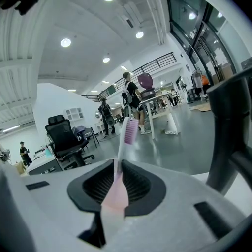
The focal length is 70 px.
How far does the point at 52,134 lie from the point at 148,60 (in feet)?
22.250

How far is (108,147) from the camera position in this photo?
181.3cm

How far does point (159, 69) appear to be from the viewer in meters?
4.091

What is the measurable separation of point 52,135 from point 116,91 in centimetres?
597.1

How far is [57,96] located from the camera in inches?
100.48

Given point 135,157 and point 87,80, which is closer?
point 135,157

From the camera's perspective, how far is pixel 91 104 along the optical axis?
15.298 feet

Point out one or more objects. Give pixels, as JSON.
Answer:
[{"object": "pink toothbrush", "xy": [124, 143]}]

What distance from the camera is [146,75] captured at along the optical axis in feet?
3.818

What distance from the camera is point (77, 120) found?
10.873 ft

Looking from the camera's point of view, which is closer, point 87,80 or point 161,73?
point 161,73

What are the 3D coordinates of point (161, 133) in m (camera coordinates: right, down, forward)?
(0.761, 0.164, 1.524)

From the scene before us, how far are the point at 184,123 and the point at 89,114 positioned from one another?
455.1cm

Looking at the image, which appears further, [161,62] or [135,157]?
[161,62]

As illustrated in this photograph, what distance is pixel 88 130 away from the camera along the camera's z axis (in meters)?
1.979

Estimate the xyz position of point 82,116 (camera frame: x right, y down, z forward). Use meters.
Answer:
(-2.414, -0.502, 3.656)

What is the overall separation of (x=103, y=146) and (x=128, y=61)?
724.7 cm

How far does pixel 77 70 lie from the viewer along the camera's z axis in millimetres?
4496
